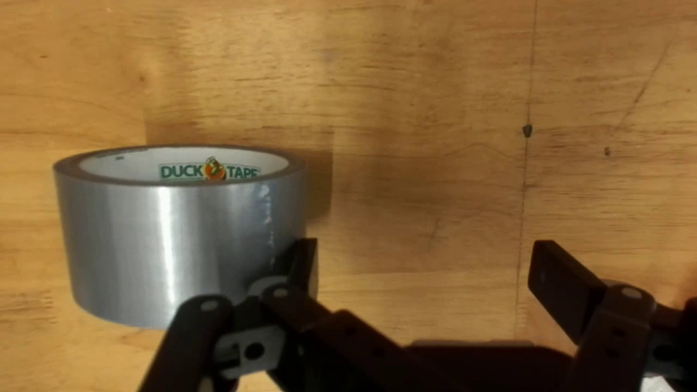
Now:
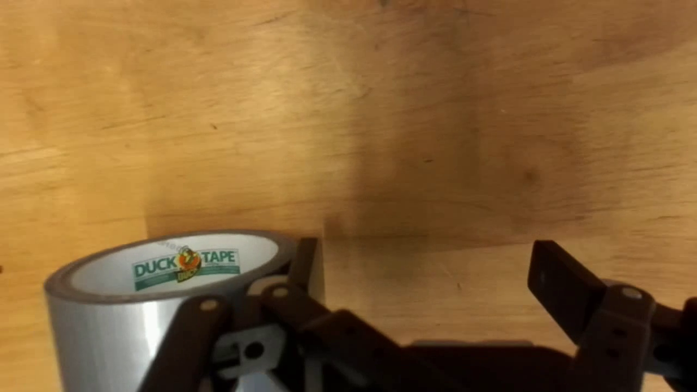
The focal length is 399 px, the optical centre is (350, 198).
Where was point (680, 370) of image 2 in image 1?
on the gripper
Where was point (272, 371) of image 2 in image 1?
on the gripper
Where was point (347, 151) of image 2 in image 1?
out of view
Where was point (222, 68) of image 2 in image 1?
out of view
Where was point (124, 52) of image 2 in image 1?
out of view
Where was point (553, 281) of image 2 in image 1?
on the gripper
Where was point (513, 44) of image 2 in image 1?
out of view
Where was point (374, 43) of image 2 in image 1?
out of view
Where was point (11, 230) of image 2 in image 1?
out of view
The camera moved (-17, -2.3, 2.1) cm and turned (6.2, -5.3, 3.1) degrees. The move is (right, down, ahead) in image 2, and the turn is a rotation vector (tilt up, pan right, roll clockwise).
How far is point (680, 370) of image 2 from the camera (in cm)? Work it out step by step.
In image 1: it moves with the camera, so can't triangulate
Estimated depth ≈ 11.2 cm
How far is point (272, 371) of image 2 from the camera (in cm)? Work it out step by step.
In image 1: it moves with the camera, so can't triangulate
Estimated depth ≈ 11.5 cm
